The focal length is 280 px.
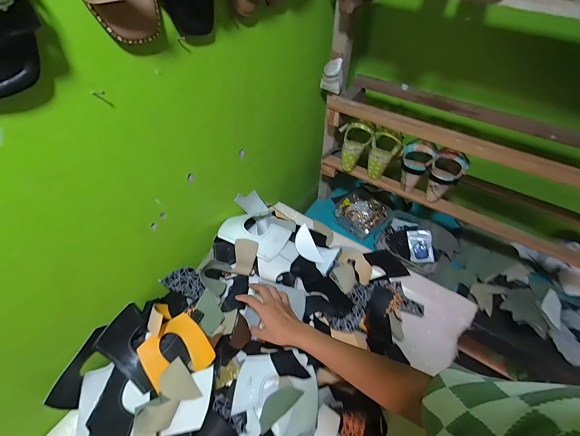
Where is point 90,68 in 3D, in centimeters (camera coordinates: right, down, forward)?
(-23.8, -17.8, 34.0)

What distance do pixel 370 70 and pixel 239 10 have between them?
575 mm

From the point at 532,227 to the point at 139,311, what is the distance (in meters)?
1.233

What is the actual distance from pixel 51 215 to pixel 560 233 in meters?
1.330

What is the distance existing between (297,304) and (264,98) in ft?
1.575

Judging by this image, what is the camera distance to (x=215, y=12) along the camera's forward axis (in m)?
0.440

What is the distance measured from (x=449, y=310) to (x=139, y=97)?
779mm

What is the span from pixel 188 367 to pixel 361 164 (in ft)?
2.323

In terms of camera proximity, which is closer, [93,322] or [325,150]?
[93,322]

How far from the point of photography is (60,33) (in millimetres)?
303

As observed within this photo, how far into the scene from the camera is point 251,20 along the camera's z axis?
0.505 meters

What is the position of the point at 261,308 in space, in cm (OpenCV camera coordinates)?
(-5.6, 17.8, 55.8)

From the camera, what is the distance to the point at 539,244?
2.230ft

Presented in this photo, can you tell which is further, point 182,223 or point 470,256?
point 470,256

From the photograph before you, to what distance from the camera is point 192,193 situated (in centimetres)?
58.9

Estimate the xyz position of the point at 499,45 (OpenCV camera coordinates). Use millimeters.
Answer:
(549, -452, 748)

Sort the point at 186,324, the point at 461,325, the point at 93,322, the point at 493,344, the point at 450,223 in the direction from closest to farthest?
the point at 93,322 → the point at 186,324 → the point at 461,325 → the point at 493,344 → the point at 450,223

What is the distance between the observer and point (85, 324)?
512 mm

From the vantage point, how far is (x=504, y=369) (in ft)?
3.509

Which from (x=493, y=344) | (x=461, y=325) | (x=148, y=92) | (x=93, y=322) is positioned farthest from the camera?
(x=493, y=344)

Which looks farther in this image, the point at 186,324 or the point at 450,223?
the point at 450,223

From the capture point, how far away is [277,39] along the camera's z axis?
595 mm

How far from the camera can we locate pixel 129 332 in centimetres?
58.4
